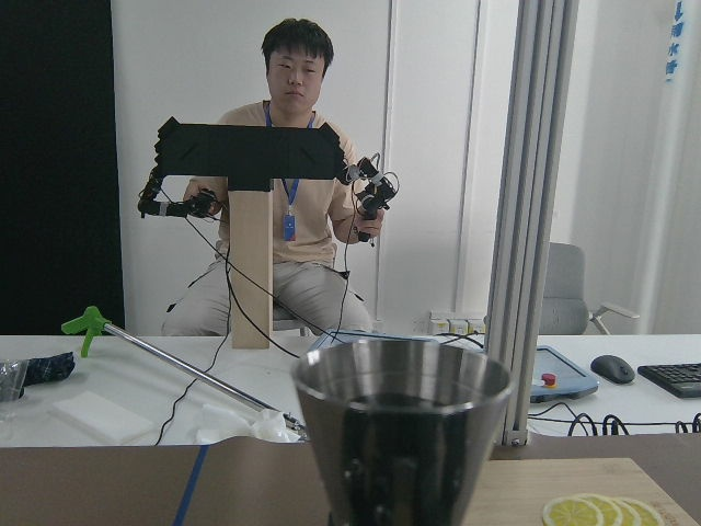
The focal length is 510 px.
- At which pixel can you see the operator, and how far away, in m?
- (287, 219), 1.71 m
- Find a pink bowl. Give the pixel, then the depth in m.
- I can't spot any pink bowl.
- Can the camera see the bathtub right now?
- nope
